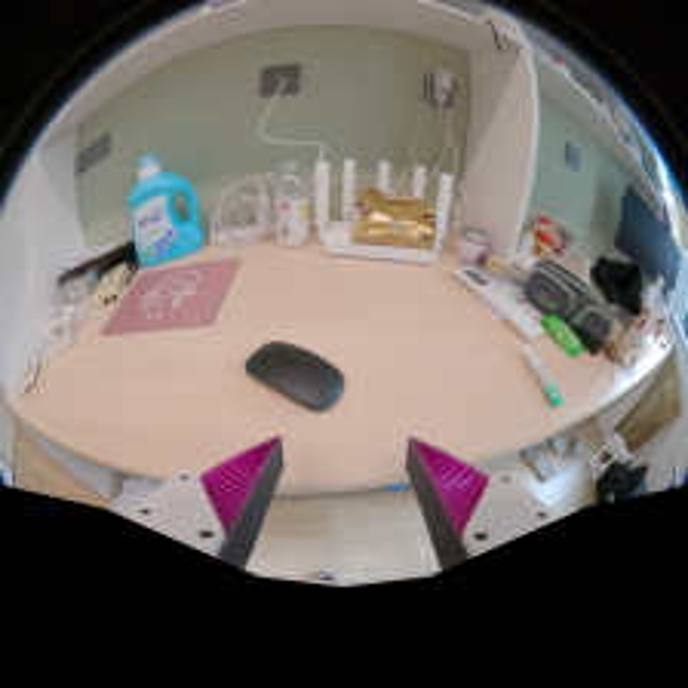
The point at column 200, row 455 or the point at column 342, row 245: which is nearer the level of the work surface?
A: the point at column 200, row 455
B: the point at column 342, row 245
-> A: the point at column 200, row 455
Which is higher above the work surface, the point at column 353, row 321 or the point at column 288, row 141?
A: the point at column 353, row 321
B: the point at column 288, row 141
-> B: the point at column 288, row 141
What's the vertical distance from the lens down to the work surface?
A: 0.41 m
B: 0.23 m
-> B: 0.23 m
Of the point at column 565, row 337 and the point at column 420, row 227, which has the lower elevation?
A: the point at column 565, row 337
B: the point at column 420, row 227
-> A: the point at column 565, row 337
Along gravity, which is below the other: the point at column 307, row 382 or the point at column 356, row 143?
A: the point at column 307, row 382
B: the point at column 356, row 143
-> A: the point at column 307, row 382
